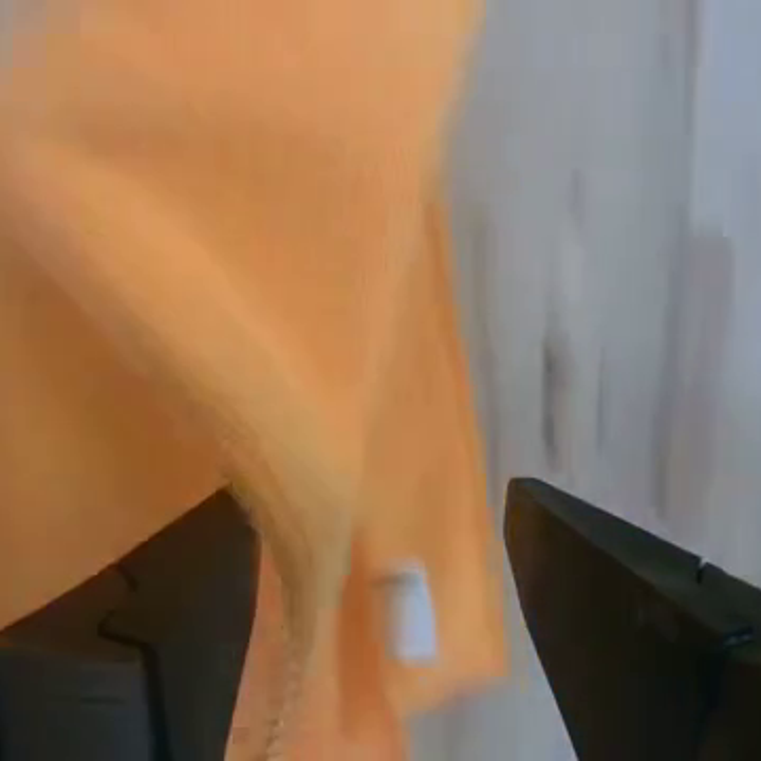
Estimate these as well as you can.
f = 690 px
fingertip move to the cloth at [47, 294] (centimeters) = 6 left; 3 up; 3 forward
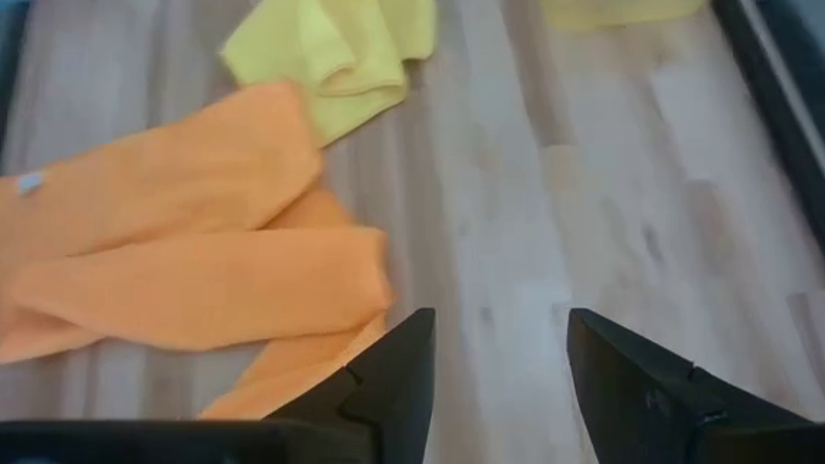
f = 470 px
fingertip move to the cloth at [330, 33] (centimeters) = 14 left; 9 up; 40 forward
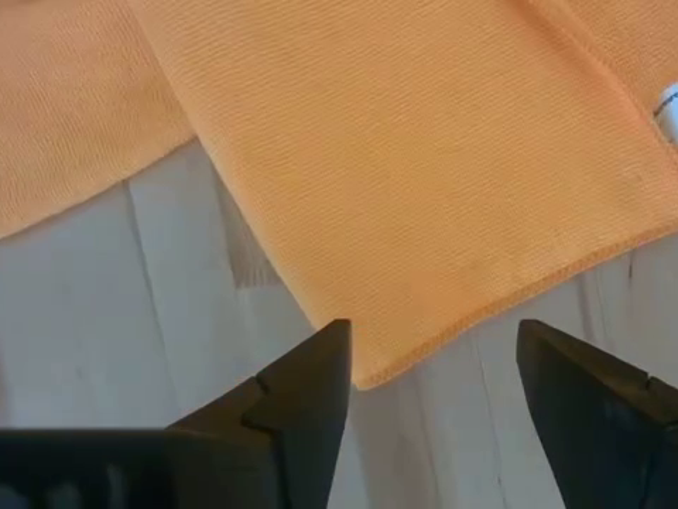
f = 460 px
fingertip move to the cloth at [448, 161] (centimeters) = 1 right; 3 up; 10 forward
